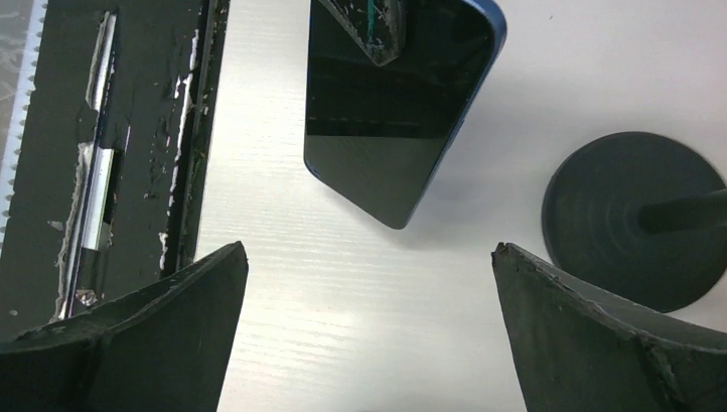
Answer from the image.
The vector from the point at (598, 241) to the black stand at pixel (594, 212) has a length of 1.7cm.
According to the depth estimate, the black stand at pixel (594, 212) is 25.6cm from the camera.
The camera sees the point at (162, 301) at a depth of 9.4cm.
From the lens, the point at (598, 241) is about 25.3cm away.
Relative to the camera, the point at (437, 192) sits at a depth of 28.3cm.
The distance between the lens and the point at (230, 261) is 13.2cm.
